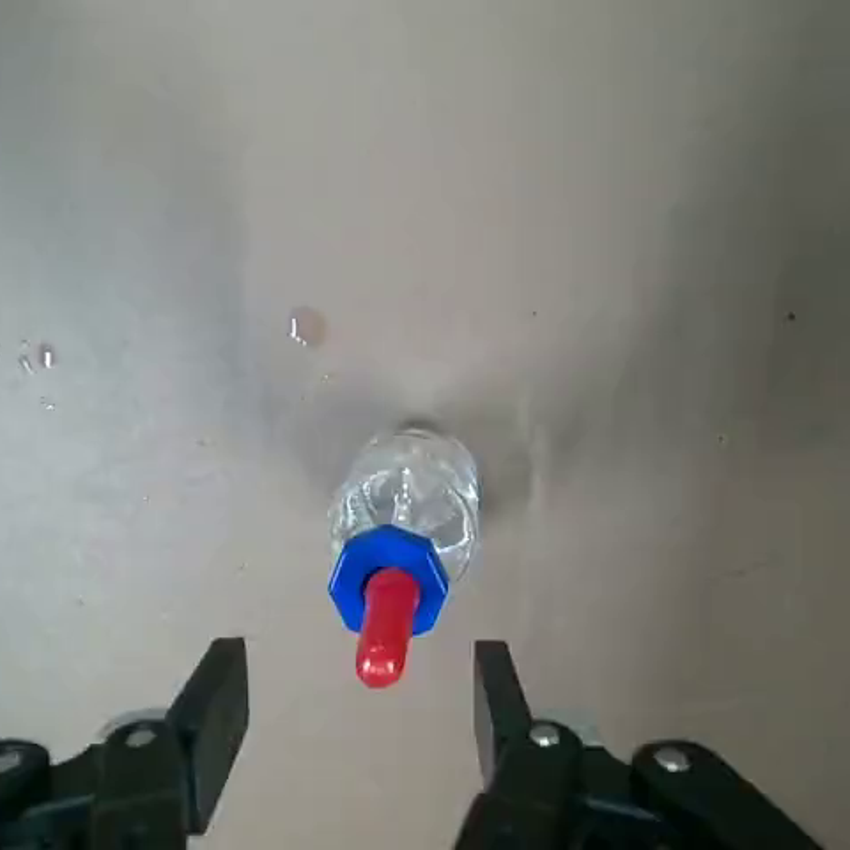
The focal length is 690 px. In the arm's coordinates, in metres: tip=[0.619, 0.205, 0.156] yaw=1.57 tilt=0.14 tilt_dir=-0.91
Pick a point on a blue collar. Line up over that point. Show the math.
Blue collar: pixel (408, 548)
Going straight down, the gripper lands at: (380, 610)
Gap right in the picture ~ 0.005 m
Gap up in the picture ~ 0.009 m
Picture right, in the arm's axes = (cos(yaw), sin(yaw)) = (cos(1.57), sin(1.57)) = (0.001, 1.000)
Picture up, in the arm's axes = (-sin(yaw), cos(yaw)) = (-1.000, 0.001)
Move = gap right * picture right + gap up * picture up = 0.005 * (0.001, 1.000) + 0.009 * (-1.000, 0.001) = (-0.009, 0.005) m
Target = tip + move = (0.619, 0.205) + (-0.009, 0.005) = (0.610, 0.210) m
Distance to move = sqrt((-0.009)**2 + 0.005**2) = 0.010 m
Lined up before moving (within 0.02 m)? 0.010 < 0.02, so yes
